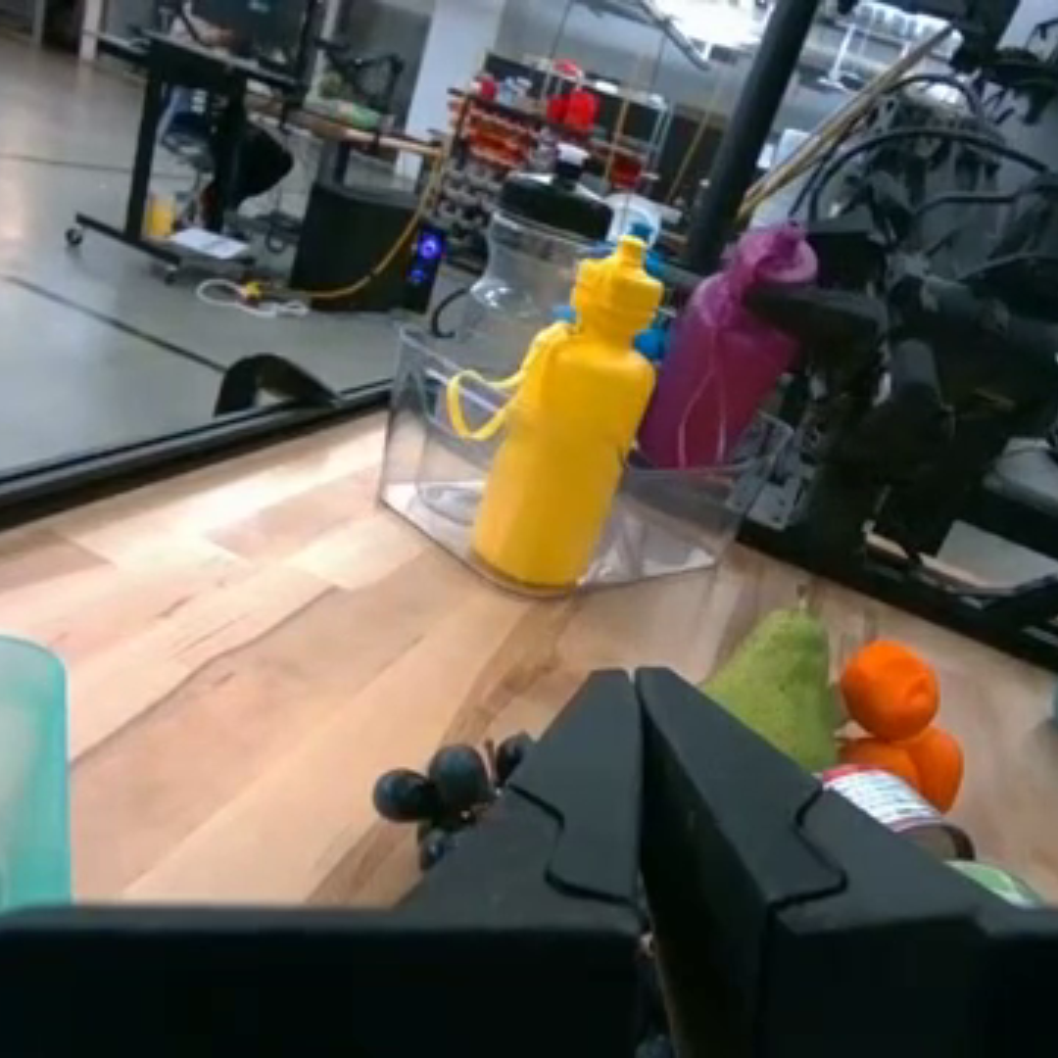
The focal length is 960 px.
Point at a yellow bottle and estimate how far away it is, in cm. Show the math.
Position in the image: (577, 409)
Edge pixels: (516, 581), (636, 240)
Size in pixels = √((636 - 516)² + (581 - 240)²) = 361 px
Physical size ≈ 19.3 cm
Distance from the camera = focal length · physical size / size in pixels = 960 · 19.3 / 361 = 51.3 cm
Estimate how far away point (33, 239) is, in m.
3.836
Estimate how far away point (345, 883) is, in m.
0.300
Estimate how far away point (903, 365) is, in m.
0.503
